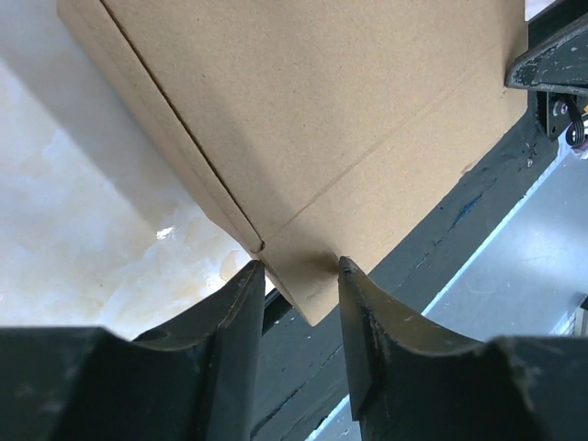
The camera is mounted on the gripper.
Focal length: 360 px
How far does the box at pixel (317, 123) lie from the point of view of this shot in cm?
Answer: That's 12.4 centimeters.
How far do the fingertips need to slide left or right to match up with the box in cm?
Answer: My estimate is 0.5 centimeters to the right.
